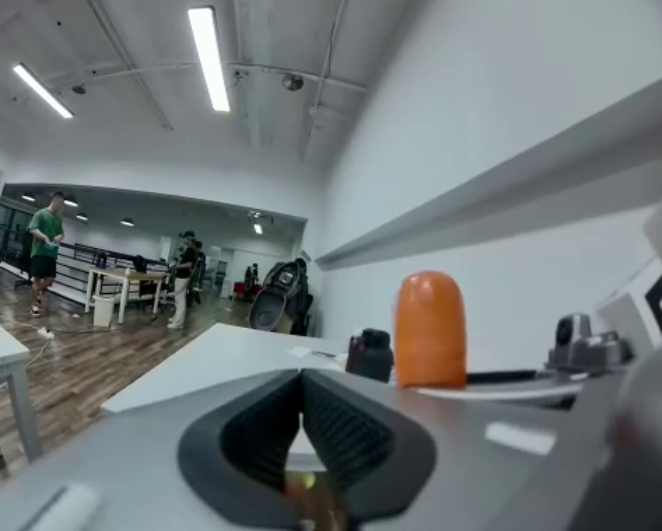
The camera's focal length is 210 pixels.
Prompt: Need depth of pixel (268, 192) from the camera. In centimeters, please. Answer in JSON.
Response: {"answer_cm": 299}

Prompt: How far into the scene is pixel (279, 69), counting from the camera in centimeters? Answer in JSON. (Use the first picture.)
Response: {"answer_cm": 148}

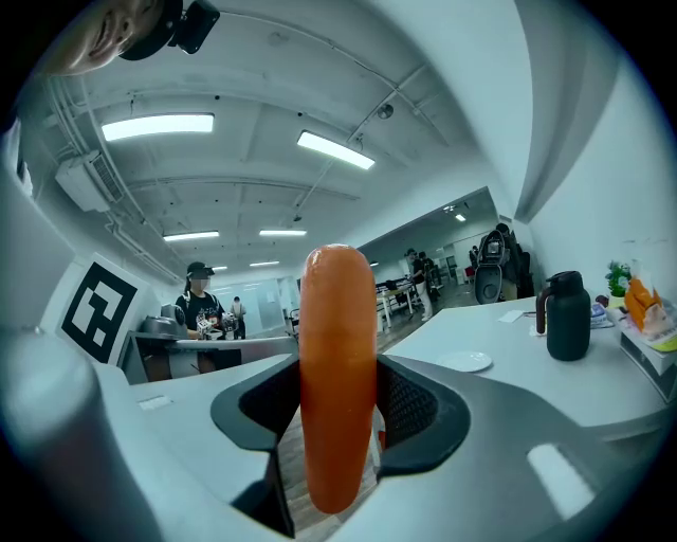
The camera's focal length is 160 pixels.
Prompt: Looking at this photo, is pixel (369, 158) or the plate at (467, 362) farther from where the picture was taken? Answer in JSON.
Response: {"answer": "pixel (369, 158)"}

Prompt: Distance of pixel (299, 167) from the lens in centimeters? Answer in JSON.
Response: {"answer_cm": 255}

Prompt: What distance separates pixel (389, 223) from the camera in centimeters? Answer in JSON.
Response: {"answer_cm": 329}

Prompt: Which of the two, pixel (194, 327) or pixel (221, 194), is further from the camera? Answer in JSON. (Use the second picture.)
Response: {"answer": "pixel (221, 194)"}

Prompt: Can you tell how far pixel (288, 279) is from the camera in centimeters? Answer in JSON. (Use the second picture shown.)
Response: {"answer_cm": 557}

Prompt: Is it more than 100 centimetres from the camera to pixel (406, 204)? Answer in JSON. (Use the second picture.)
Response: {"answer": true}

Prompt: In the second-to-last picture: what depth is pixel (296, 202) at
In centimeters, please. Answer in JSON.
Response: {"answer_cm": 311}

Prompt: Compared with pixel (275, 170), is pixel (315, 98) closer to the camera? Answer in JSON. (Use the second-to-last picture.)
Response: {"answer": true}

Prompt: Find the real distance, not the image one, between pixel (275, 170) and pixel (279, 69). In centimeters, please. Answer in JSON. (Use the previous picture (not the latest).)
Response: {"answer_cm": 167}

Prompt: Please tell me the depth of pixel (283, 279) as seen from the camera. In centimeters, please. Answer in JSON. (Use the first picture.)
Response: {"answer_cm": 206}

